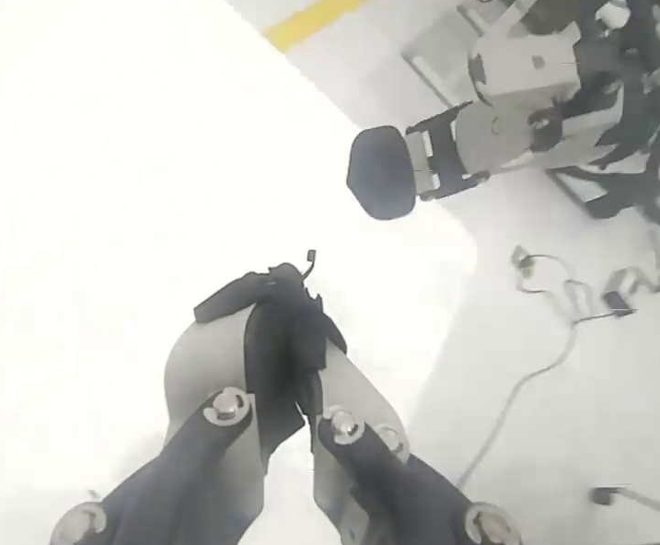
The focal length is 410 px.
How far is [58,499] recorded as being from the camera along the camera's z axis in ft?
0.829

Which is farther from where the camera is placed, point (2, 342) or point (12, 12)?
point (12, 12)

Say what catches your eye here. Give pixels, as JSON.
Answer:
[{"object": "zip tie", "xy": [310, 258]}]

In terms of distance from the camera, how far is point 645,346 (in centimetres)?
204.5

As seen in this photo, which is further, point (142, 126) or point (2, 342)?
point (142, 126)

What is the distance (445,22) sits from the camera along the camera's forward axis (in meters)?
2.330

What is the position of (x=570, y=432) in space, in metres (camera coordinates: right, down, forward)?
(0.876, 0.606, 1.551)

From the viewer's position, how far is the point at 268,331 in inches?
4.69

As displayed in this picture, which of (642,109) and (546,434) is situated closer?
(642,109)

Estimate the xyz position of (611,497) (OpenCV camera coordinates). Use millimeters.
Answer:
(1013, 833, 1513)

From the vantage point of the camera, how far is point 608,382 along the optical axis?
1794 mm

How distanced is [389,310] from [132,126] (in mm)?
331

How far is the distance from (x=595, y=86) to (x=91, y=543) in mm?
257

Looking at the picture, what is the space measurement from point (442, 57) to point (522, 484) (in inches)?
75.12

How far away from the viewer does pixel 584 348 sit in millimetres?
1802

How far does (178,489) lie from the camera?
0.071 m

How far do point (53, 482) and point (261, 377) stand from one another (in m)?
0.256

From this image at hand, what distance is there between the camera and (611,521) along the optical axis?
147.6 centimetres
